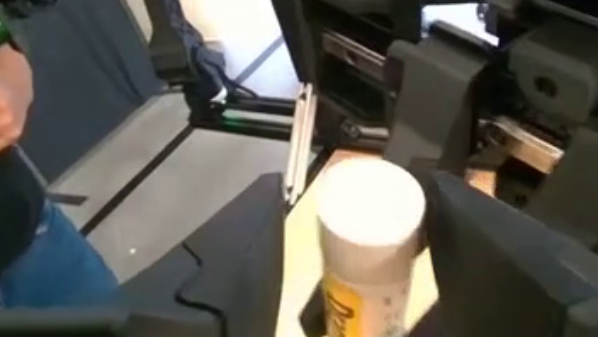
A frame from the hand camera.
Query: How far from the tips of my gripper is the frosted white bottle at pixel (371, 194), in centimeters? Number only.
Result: 0.7
